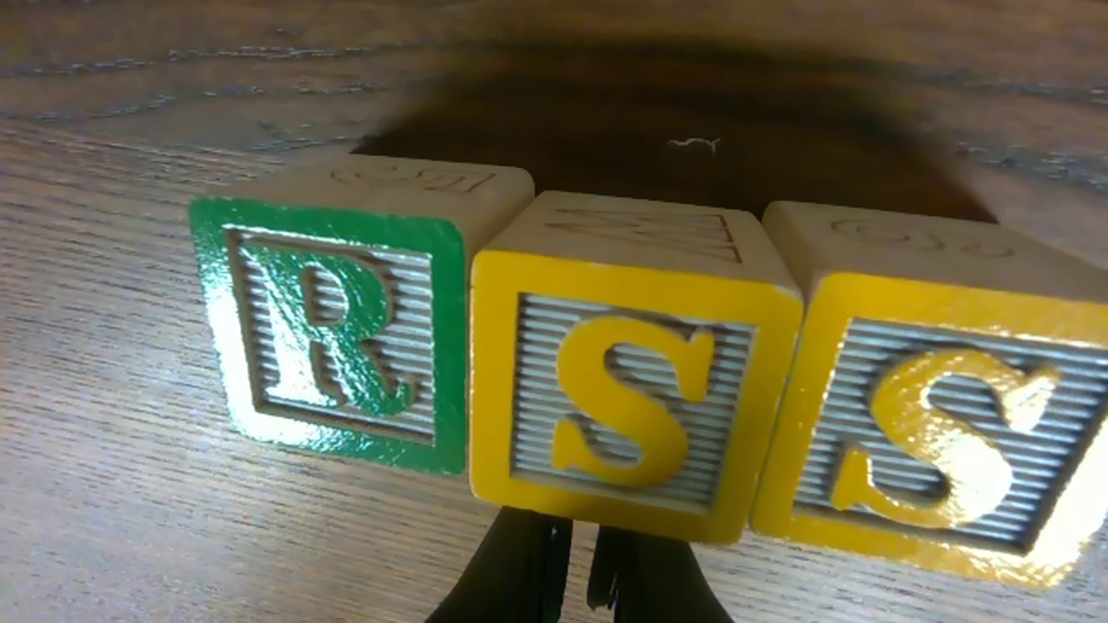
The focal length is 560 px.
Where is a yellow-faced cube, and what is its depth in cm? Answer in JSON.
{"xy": [937, 461], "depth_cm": 5.2}
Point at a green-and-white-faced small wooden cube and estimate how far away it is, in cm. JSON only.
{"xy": [340, 241], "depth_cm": 5.6}
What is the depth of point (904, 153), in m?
0.070
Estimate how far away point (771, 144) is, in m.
0.072
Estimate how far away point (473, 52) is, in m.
0.075
